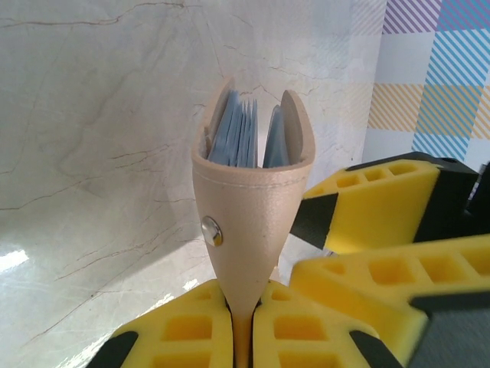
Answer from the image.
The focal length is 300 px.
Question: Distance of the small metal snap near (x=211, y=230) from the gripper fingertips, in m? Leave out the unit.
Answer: 0.038

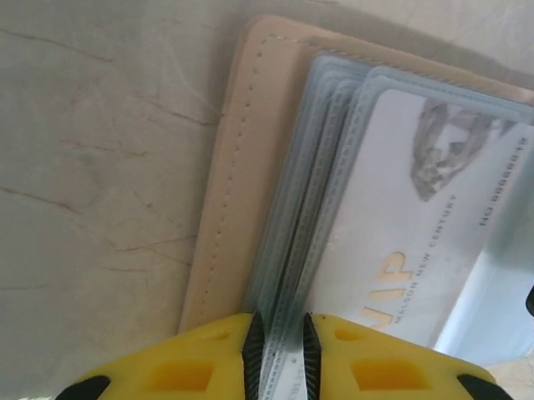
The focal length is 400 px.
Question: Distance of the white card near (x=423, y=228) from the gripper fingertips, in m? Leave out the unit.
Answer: 0.042

